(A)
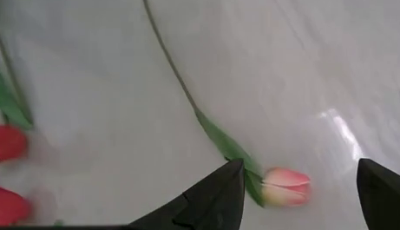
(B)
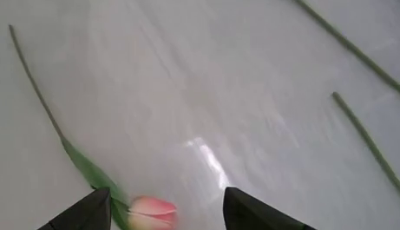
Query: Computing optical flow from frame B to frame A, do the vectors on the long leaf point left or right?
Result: right
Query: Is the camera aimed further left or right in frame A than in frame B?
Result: left
